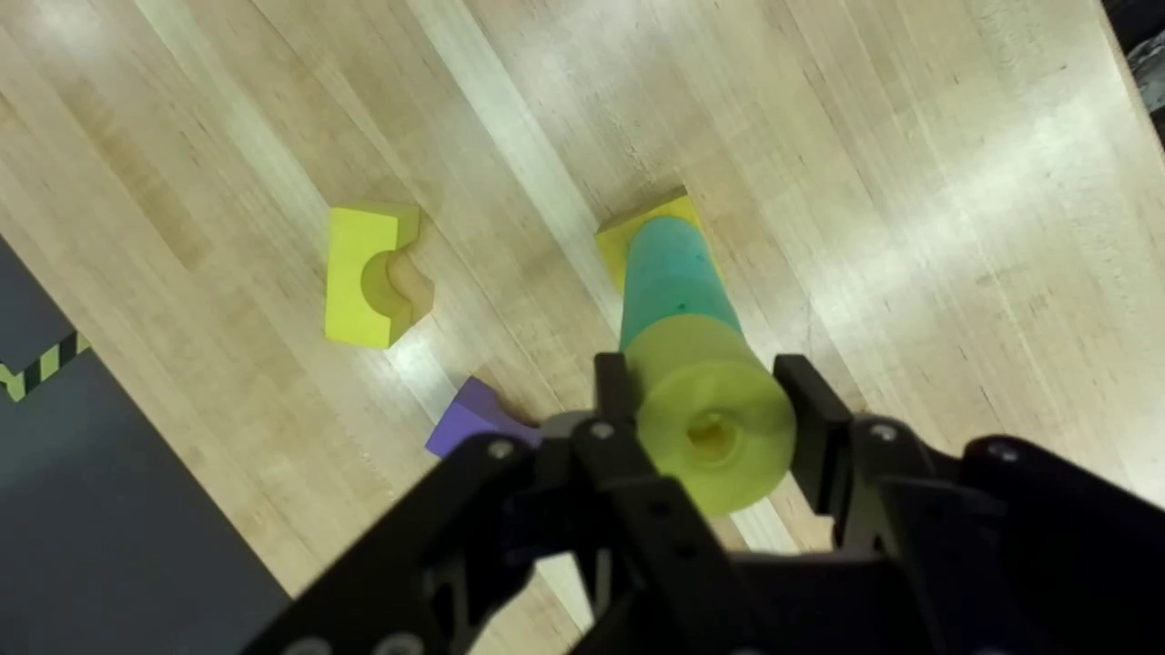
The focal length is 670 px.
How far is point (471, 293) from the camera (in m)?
0.398
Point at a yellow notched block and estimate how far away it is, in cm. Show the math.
Location: (349, 291)
Edge pixels: (365, 346), (376, 203)
Size in pixels = √((376 − 365)² + (346 − 203)²) = 143 px
True size ≈ 7.9 cm
Depth = focal length × true size / size in pixels = 670 × 7.9 / 143 = 37.0 cm
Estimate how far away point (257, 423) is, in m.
0.443
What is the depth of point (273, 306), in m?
0.416
